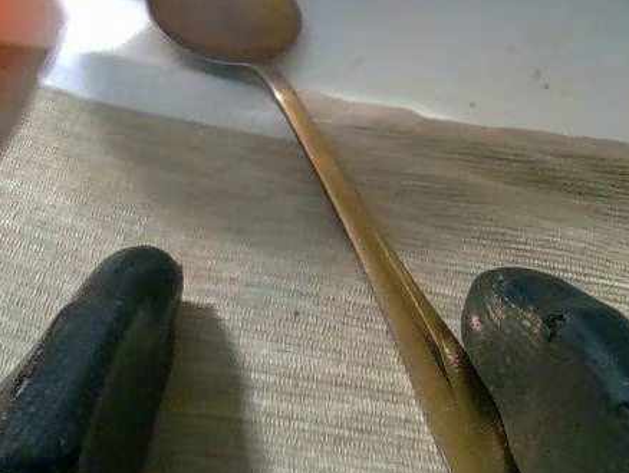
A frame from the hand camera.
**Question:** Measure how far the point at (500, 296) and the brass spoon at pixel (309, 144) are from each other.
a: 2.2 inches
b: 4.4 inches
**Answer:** a

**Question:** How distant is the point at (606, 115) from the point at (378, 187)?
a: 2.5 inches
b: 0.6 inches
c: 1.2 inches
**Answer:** a

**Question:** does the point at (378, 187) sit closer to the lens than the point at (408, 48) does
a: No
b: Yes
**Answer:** b

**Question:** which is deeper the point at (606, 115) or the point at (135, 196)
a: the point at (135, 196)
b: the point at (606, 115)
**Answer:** b

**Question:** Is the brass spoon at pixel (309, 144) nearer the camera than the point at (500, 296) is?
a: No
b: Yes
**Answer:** a

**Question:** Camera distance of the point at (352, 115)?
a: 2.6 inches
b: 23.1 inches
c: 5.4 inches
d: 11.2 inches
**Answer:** c

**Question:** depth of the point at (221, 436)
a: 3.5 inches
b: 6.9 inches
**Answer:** a

